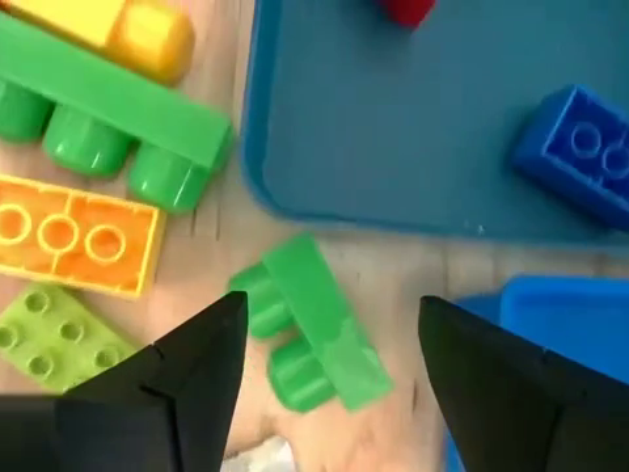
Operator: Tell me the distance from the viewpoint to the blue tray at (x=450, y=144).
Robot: 19.1 cm.
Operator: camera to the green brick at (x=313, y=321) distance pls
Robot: 15.1 cm.
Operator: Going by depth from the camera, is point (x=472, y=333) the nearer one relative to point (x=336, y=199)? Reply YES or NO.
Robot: YES.
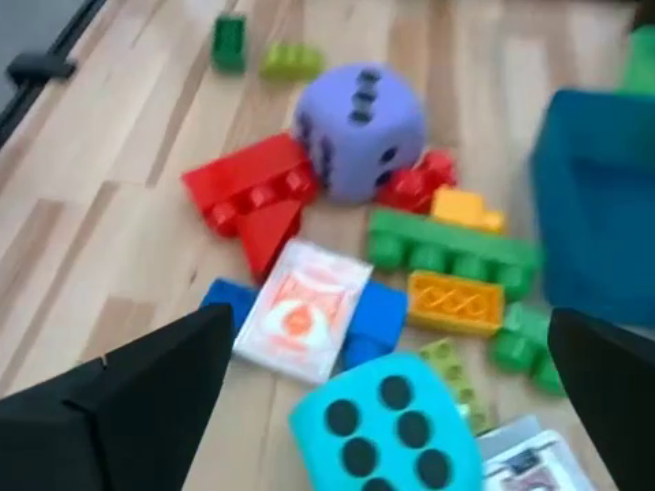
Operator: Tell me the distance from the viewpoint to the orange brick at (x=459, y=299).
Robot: 30.7 cm.
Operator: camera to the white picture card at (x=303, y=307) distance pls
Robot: 30.6 cm.
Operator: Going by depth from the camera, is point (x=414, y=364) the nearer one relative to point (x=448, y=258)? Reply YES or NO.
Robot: YES.
